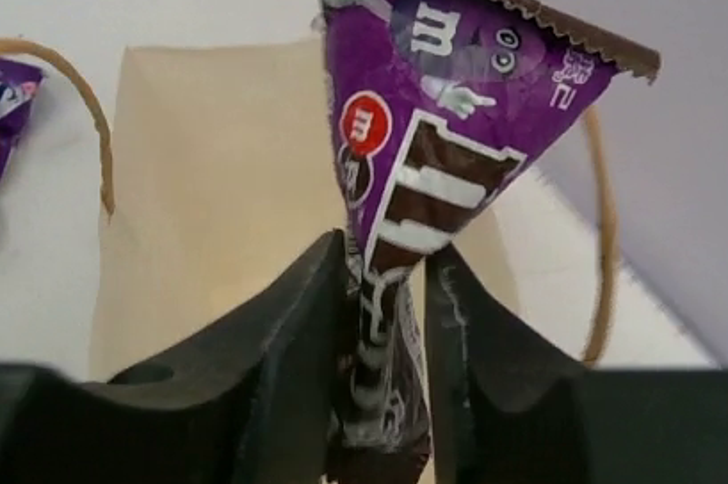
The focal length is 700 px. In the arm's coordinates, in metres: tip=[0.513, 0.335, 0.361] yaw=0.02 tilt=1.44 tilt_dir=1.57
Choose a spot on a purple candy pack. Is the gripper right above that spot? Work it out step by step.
Purple candy pack: pixel (438, 145)
Spot straight below the gripper: (384, 249)
Gap right in the image ≈ 0.005 m
Gap up in the image ≈ 0.001 m
Image right, in the arm's axes = (cos(yaw), sin(yaw)) = (cos(0.02), sin(0.02)) = (1.000, 0.020)
Image up, in the arm's axes = (-sin(yaw), cos(yaw)) = (-0.020, 1.000)
Move = gap right × image right + gap up × image up = 0.005 × (1.000, 0.020) + 0.001 × (-0.020, 1.000) = (0.005, 0.001) m
Target = tip + move = (0.513, 0.335) + (0.005, 0.001) = (0.518, 0.336) m
Distance to move = √(0.005² + 0.001²) = 0.005 m
Lined up (within 0.02 m)? 0.005 < 0.02, so yes
